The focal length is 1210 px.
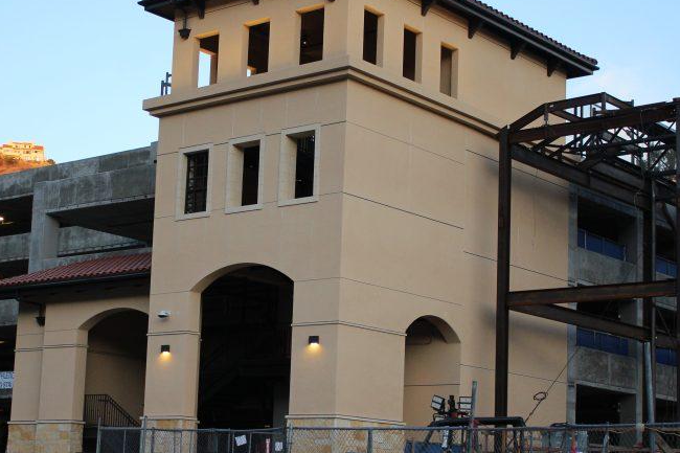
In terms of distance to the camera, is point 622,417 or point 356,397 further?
point 622,417

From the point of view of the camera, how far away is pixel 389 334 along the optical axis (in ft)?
100

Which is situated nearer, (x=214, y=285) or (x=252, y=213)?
(x=252, y=213)

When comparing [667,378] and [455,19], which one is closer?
[455,19]

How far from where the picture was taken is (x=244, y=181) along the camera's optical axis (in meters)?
34.2

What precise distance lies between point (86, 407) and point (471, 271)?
42.4 feet

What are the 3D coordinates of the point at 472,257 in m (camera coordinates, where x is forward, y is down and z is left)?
(33.48, 0.86, -3.63)

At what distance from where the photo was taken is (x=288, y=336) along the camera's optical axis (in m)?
36.2

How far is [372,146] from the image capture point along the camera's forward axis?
3078 centimetres

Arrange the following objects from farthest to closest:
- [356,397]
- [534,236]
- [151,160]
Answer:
[151,160]
[534,236]
[356,397]

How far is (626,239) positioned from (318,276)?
51.0 ft

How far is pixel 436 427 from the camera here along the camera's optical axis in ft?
67.1

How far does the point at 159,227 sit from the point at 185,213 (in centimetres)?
97

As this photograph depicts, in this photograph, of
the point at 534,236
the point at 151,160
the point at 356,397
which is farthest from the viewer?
the point at 151,160

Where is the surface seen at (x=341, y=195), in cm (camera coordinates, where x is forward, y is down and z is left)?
(2969, -76, -4)

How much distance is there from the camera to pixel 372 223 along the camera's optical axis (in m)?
30.5

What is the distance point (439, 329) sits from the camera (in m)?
32.7

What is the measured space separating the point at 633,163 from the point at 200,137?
13.7 m

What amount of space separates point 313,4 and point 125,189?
14.8 m

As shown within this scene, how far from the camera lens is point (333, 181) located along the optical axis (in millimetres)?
29973

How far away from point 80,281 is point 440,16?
13.2 meters

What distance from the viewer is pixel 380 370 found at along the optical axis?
99.1 ft

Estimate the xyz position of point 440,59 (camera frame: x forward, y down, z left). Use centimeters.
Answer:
(3391, -463, -279)
